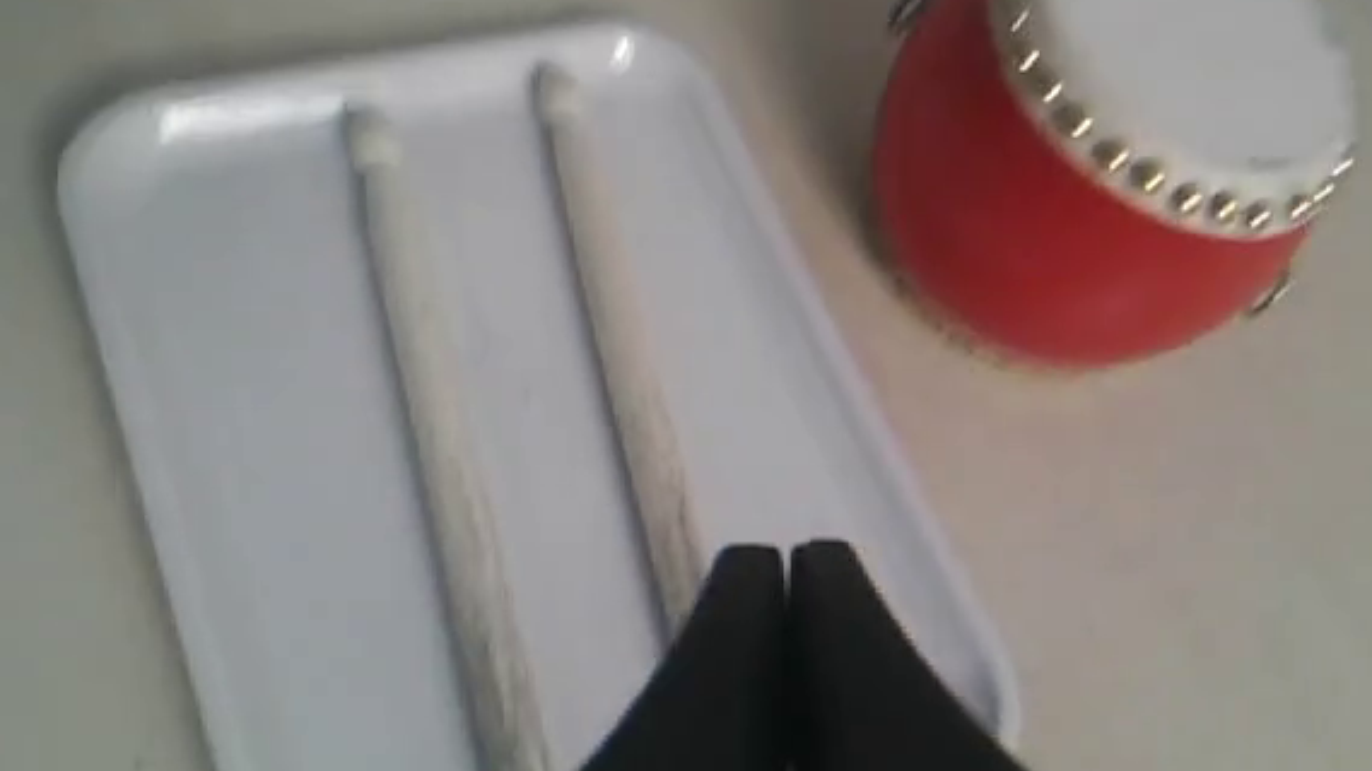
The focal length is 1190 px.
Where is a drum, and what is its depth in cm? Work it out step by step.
Position in the image: (1110, 133)
Opposite edges: (882, 91), (1348, 168)
Span in the image = sqrt((1348 - 882)^2 + (168 - 91)^2) = 472 px
Physical span: about 13.2 cm
Distance = focal length * physical span / span in the image = 1190 * 13.2 / 472 = 33.3 cm
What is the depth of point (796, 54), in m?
0.432
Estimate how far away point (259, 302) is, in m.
0.323
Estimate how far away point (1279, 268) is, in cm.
34.6
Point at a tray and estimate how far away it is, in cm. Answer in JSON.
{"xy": [215, 422], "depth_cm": 30.5}
